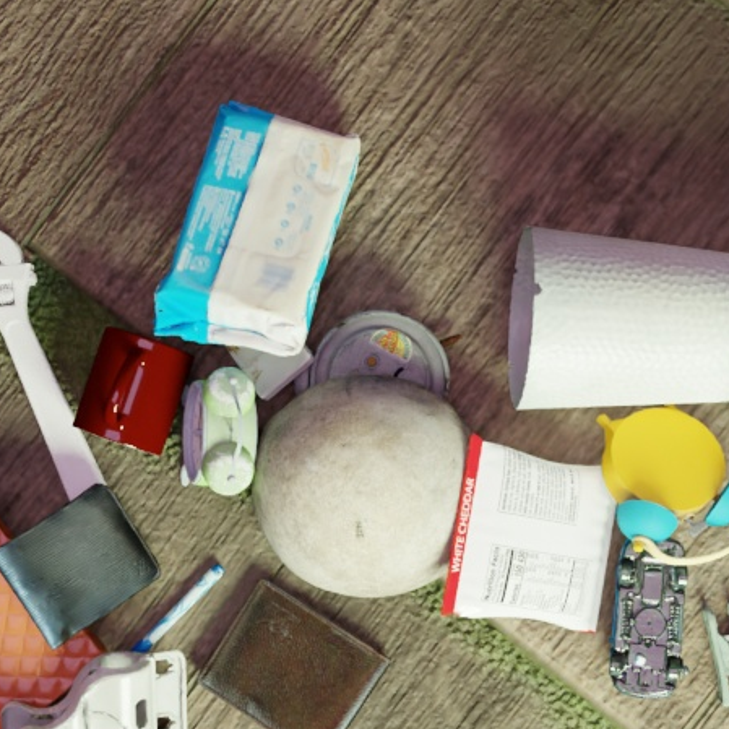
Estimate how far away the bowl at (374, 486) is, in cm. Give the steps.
Opposite edges: (363, 375), (363, 598)
Real size ≈ 16.3 cm
Size in the image = 598 − 375 = 223 px
Focal length ≈ 1490 px
Depth = focal length × real size / size in the image = 1490 × 16.3 / 223 = 108.9 cm
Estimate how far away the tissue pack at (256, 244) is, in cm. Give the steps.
Opposite edges: (287, 117), (219, 345)
Real size ≈ 17.9 cm
Size in the image = √((287 − 219)² + (345 − 117)²) = 238 px
Depth = focal length × real size / size in the image = 1490 × 17.9 / 238 = 112.1 cm
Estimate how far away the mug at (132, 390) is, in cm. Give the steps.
Opposite edges: (151, 338), (117, 443)
Real size ≈ 8.4 cm
Size in the image = √((151 − 117)² + (443 − 338)²) = 110 px
Depth = focal length × real size / size in the image = 1490 × 8.4 / 110 = 113.8 cm
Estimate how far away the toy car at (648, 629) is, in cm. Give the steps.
Opposite edges: (630, 541), (628, 695)
Real size ≈ 11.4 cm
Size in the image = √((630 − 628)² + (695 − 541)²) = 154 px
Depth = focal length × real size / size in the image = 1490 × 11.4 / 154 = 110.3 cm
